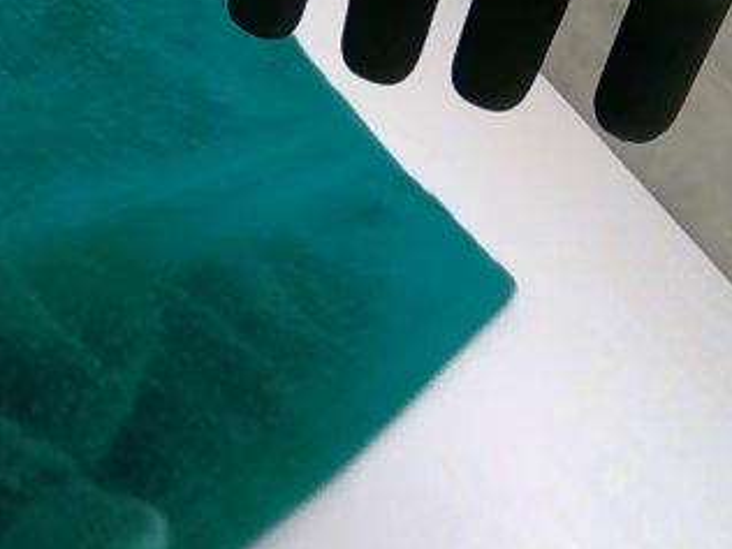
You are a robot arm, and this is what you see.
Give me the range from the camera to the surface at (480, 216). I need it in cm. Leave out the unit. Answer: 39.2
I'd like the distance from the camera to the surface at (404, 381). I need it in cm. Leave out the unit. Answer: 28.3
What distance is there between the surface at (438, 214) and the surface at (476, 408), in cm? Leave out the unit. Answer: 9.3
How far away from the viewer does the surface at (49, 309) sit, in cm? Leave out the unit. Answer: 21.5
